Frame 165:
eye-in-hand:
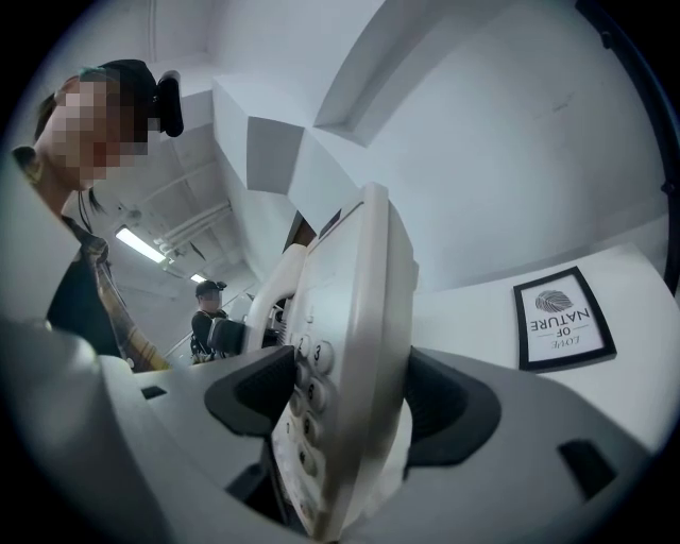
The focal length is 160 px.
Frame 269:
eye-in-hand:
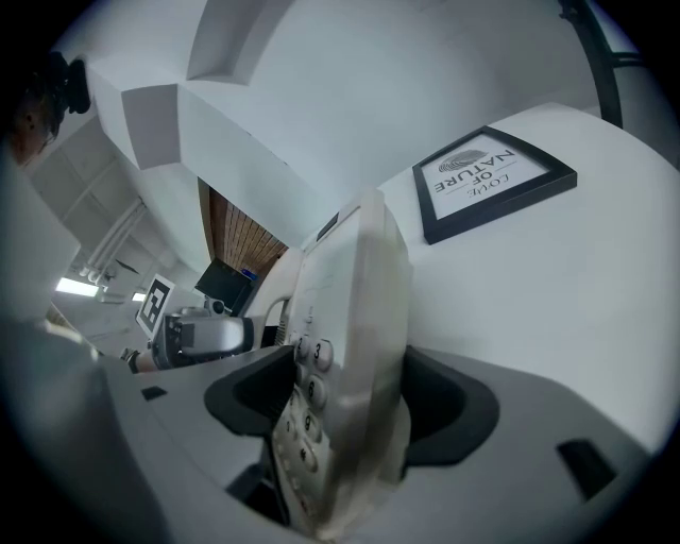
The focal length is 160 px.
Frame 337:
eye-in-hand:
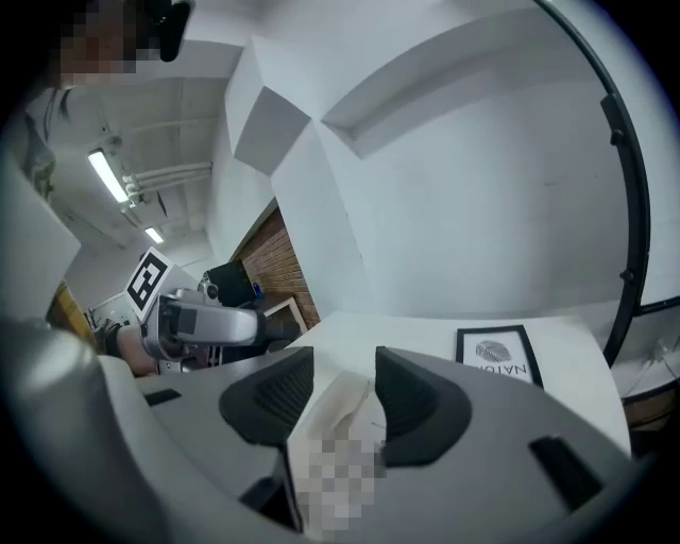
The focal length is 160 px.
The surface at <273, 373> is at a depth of 6.8 cm.
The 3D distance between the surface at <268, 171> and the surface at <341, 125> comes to 40.5 cm.
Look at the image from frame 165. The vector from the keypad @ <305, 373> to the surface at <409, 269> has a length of 8.4 cm.
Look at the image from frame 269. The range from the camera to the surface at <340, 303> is 7.5 cm.
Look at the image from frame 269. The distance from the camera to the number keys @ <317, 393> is 6.5 cm.
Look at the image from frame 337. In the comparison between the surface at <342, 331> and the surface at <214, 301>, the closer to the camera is the surface at <214, 301>.
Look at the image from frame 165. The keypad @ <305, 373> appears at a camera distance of 8.0 cm.
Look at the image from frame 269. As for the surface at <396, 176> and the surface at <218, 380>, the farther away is the surface at <396, 176>.
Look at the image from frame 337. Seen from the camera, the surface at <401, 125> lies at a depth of 42.3 cm.
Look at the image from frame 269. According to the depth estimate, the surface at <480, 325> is 8.2 cm from the camera.
